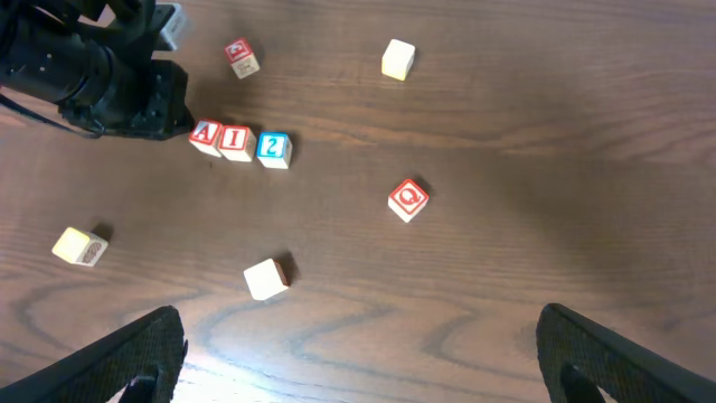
How far does the block located at (408, 197) sit to either side of the jaws, in inches?

2.1 to the right

How far forward is the block located at (408, 197), measured from the fingertips along where the gripper points, in inches? Digits only.

10.6

